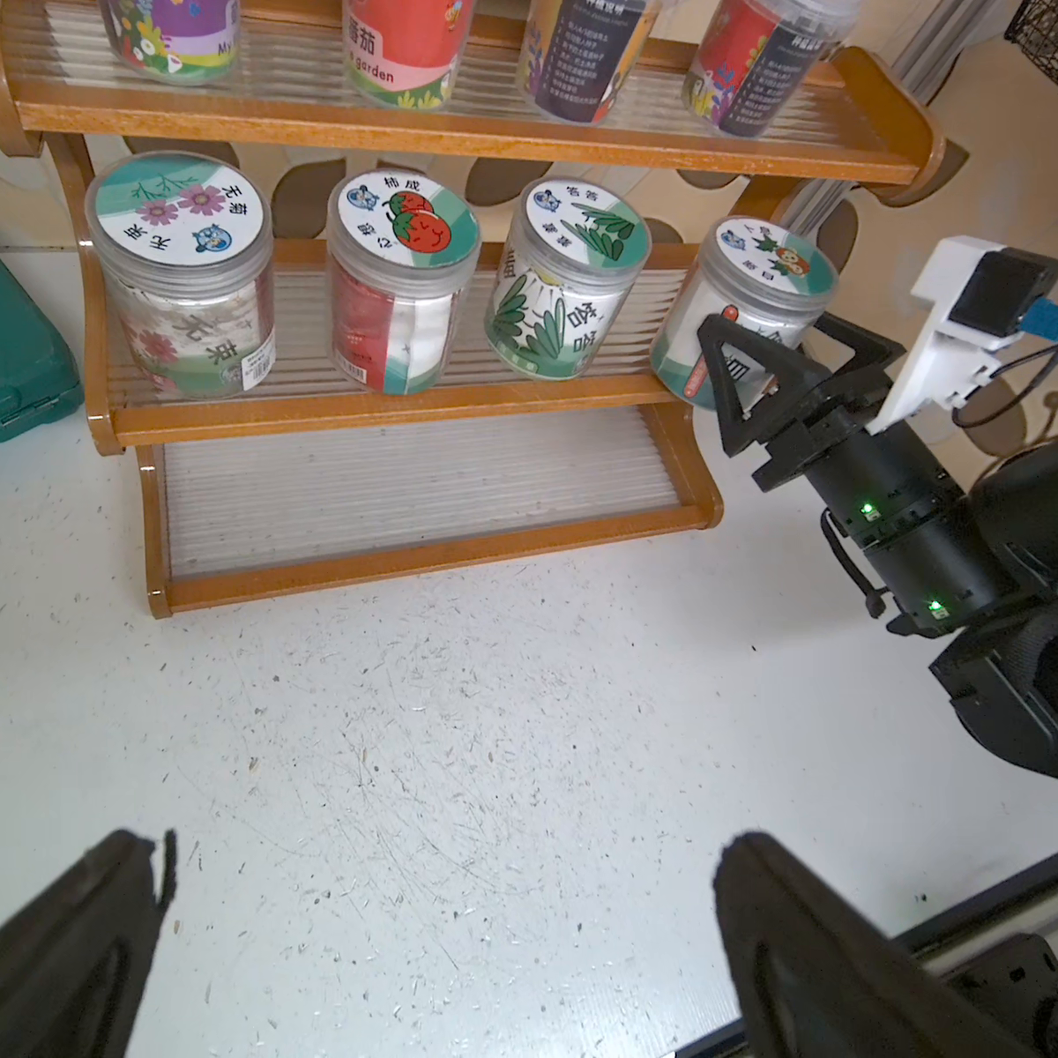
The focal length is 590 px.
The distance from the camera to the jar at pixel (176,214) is 281 mm.
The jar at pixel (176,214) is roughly 80 mm across.
